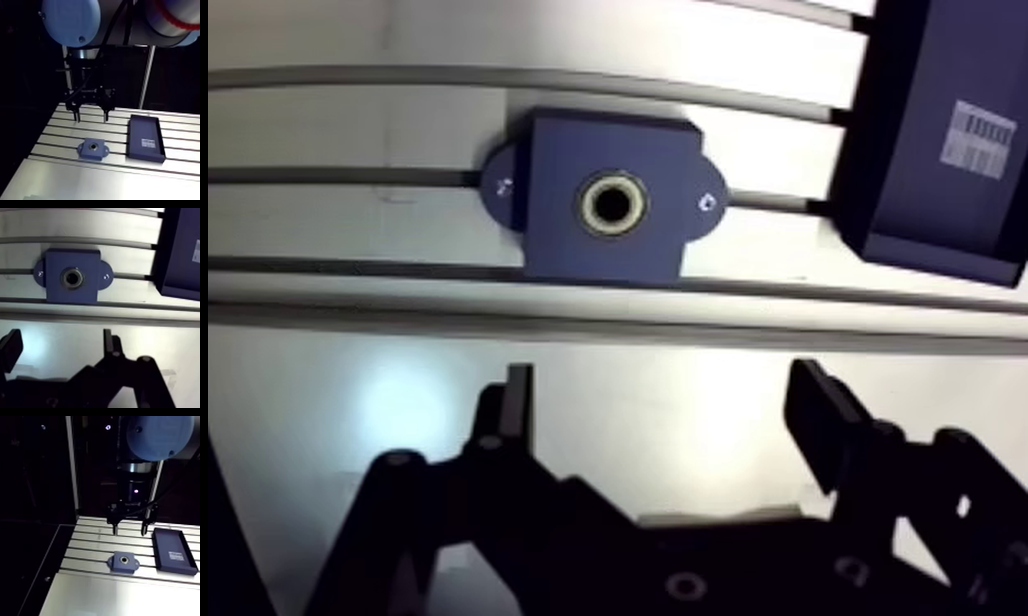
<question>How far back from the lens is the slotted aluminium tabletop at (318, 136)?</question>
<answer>Around 267 mm.</answer>
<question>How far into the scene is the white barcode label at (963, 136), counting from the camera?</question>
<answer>Around 305 mm.</answer>
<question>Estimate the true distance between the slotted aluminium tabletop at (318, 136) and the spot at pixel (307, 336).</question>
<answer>Around 106 mm.</answer>
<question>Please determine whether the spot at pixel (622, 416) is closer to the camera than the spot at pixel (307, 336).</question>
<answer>No.</answer>
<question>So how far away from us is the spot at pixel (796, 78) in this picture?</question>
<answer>Around 285 mm.</answer>
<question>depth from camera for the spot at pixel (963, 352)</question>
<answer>Around 377 mm.</answer>
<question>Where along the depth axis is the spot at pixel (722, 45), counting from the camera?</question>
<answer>Around 274 mm.</answer>
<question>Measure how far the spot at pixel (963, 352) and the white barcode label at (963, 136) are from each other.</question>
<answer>Around 147 mm.</answer>
